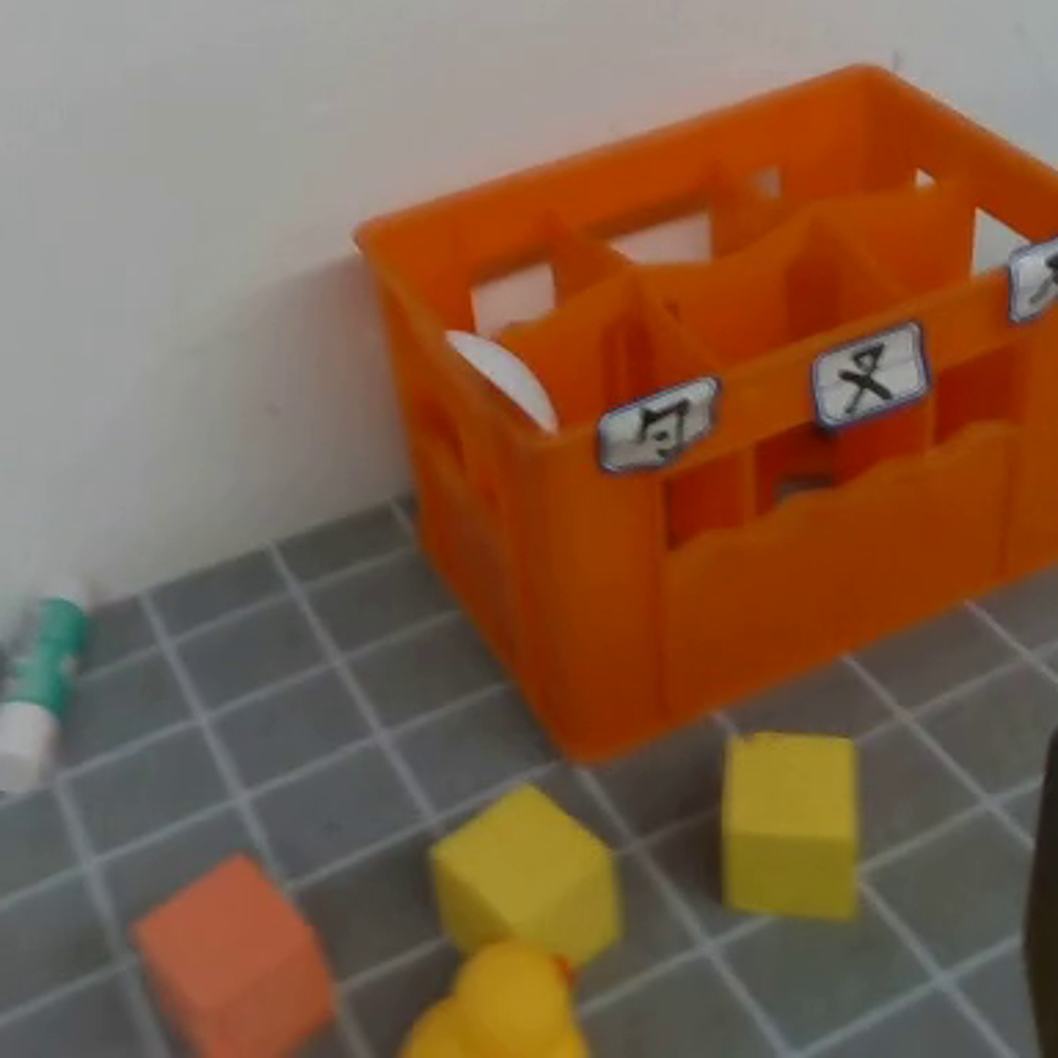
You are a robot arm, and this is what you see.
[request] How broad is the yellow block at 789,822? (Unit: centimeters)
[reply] Roughly 3.5 cm.
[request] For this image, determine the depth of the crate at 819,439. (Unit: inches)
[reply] Approximately 19.4 in.
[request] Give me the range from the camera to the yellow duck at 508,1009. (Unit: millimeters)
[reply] About 407 mm from the camera.
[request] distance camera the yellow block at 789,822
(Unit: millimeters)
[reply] The camera is 449 mm from the yellow block at 789,822.
